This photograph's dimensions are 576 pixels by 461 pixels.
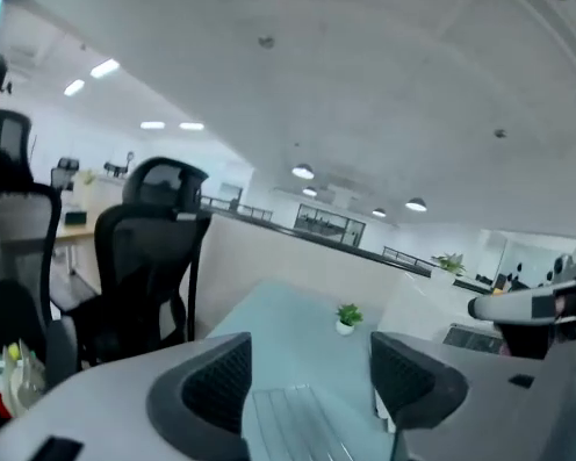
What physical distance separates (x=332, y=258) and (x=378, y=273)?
0.232m

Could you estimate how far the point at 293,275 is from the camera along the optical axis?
0.826 metres

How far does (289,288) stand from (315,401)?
1.816 feet

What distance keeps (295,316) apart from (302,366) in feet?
0.738

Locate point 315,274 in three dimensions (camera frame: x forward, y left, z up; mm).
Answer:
(805, -128, -209)

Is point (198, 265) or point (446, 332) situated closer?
point (446, 332)

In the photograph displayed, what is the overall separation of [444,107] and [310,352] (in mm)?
3624

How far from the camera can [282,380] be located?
29.9 cm

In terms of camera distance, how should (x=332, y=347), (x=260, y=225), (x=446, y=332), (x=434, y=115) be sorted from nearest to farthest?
(x=446, y=332) → (x=332, y=347) → (x=260, y=225) → (x=434, y=115)

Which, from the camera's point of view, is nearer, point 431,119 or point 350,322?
point 350,322

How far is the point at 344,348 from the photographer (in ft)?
1.413

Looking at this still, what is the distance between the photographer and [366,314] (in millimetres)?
755

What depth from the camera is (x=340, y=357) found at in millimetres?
394

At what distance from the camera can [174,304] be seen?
0.663 m

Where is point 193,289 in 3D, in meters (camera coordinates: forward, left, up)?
(0.913, 0.542, -0.323)

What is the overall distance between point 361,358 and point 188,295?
0.932m

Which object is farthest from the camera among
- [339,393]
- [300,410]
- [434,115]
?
[434,115]

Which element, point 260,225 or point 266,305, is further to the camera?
point 260,225

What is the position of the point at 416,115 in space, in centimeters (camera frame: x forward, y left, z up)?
(232.7, -214.4, 208.6)

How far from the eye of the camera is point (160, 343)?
555mm

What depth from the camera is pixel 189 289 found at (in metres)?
0.909

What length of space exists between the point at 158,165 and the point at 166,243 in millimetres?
274

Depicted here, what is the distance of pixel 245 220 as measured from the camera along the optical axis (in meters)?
0.877
